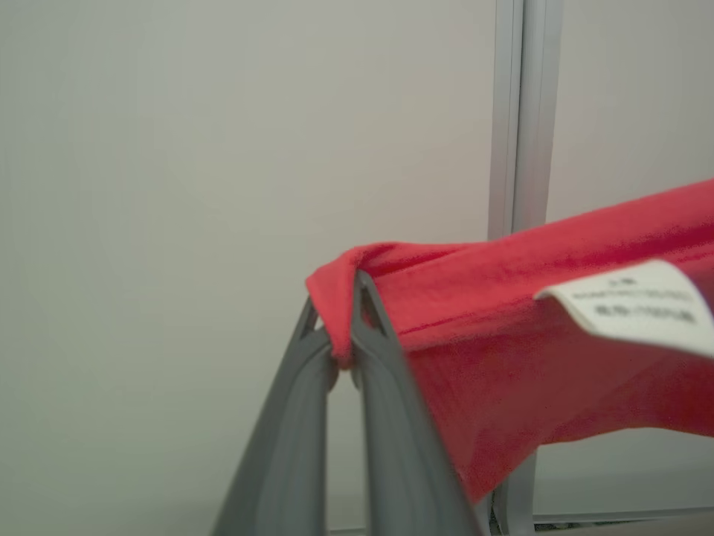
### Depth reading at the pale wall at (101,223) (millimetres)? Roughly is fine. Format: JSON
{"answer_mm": 446}

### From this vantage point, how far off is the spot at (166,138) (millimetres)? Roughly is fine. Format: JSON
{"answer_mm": 416}

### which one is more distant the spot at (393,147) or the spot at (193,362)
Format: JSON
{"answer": "spot at (193,362)"}

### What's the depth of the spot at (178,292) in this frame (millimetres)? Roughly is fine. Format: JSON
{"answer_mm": 468}

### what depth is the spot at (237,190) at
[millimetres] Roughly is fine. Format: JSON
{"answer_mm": 432}

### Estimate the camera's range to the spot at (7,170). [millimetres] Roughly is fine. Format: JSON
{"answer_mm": 428}

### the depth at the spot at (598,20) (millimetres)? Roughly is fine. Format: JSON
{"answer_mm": 373}

